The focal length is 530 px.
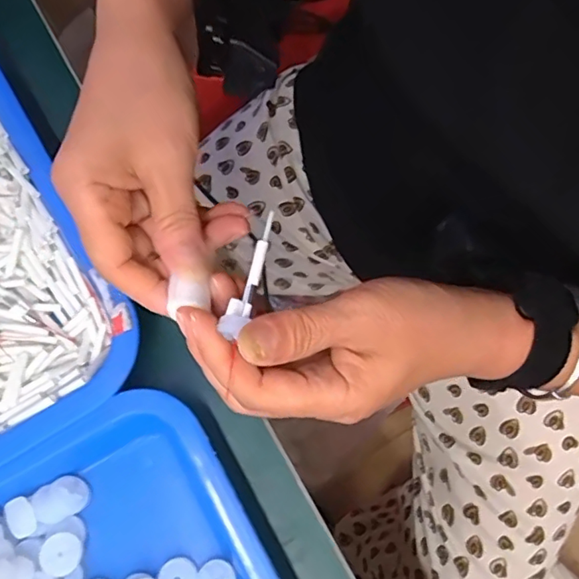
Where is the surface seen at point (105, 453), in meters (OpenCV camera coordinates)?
(-0.106, 0.095, 0.304)

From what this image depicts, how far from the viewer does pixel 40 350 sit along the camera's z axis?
31.0 cm

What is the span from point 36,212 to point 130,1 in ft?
0.46

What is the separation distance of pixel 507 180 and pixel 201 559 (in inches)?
10.79

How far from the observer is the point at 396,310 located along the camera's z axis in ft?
0.74

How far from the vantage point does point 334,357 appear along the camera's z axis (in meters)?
0.23

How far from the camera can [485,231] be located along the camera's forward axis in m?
0.29

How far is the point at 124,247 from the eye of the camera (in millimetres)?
239

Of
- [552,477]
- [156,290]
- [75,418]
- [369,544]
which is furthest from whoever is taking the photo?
[369,544]

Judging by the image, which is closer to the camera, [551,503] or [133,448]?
[133,448]

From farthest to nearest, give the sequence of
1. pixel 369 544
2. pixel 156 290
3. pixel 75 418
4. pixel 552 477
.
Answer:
pixel 369 544 > pixel 552 477 > pixel 75 418 > pixel 156 290

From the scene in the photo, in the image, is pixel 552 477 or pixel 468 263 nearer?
pixel 468 263

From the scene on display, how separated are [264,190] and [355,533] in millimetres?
497

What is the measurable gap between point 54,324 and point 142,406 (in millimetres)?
82

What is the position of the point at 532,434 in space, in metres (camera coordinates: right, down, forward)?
(0.222, 0.133, 0.481)

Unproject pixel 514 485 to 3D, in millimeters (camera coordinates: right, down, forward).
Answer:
(207, 180, 484)

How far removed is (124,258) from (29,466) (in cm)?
13.3

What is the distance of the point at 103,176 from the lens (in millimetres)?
230

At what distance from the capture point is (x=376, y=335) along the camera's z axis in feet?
0.73

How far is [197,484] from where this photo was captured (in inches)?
12.00

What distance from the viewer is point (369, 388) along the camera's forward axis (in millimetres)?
225

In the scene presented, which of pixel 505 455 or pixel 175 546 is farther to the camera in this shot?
pixel 505 455

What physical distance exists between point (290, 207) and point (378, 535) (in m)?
0.46
